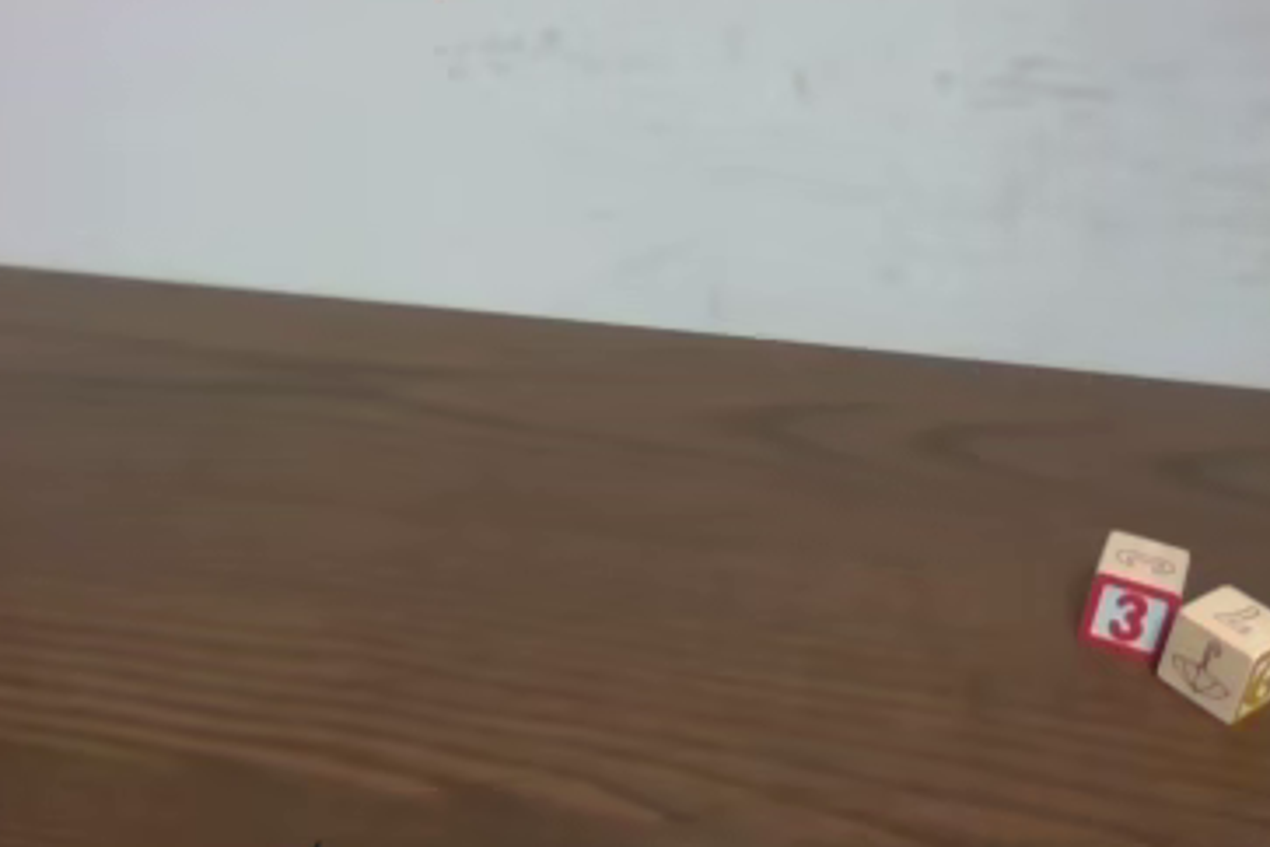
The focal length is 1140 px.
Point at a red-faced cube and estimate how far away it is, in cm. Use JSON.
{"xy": [1142, 568], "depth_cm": 39.5}
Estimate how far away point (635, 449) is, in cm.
50.5
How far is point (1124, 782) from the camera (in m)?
0.349
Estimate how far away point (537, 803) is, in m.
0.326
